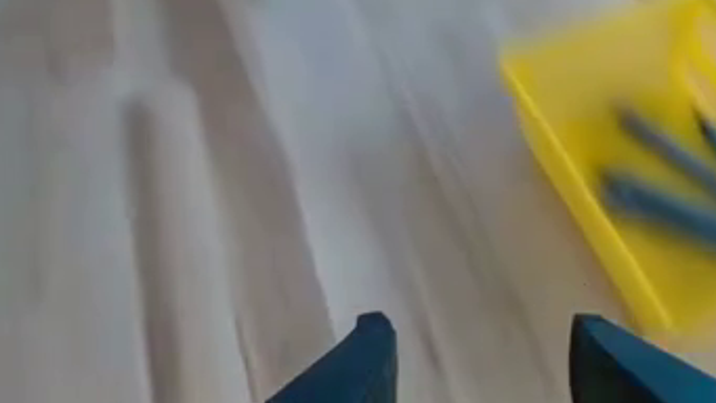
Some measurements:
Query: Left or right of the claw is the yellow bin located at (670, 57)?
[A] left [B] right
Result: [B]
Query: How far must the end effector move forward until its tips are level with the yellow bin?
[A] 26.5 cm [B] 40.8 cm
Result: [A]
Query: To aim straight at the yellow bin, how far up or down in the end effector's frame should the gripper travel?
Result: 1.4 cm up
